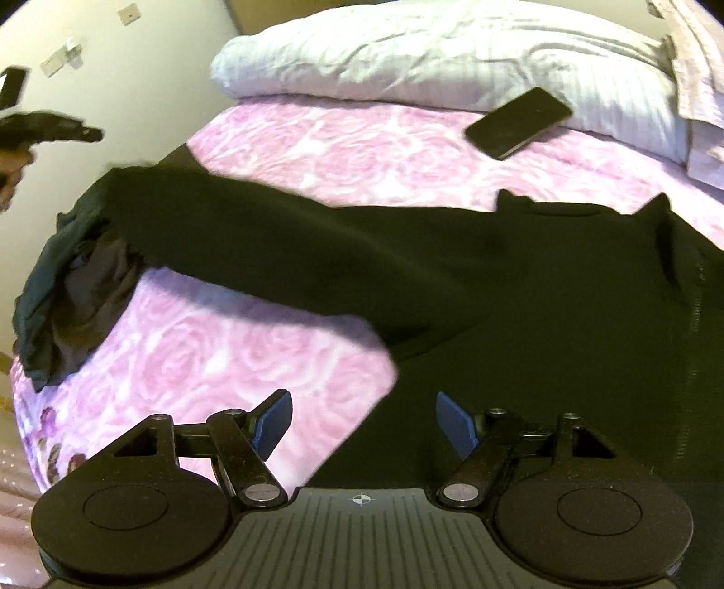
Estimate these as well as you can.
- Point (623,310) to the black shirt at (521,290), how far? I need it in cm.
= 9.8
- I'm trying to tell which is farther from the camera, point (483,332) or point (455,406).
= point (483,332)
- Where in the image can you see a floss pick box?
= Floss pick box not found.
